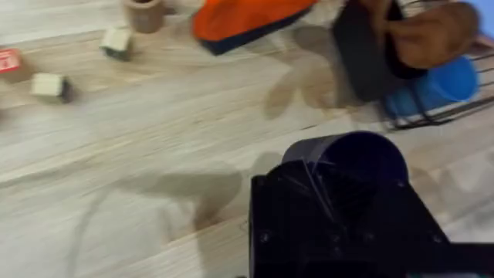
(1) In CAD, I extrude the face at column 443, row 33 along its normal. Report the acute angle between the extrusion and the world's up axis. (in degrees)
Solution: 84°
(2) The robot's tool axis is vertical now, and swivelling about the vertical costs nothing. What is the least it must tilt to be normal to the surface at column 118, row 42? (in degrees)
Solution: 7°
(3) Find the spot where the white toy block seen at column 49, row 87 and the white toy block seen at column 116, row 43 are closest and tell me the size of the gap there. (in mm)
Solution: 64mm
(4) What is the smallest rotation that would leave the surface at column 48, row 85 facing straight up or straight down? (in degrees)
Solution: 4°
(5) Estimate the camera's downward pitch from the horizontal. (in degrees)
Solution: 71°
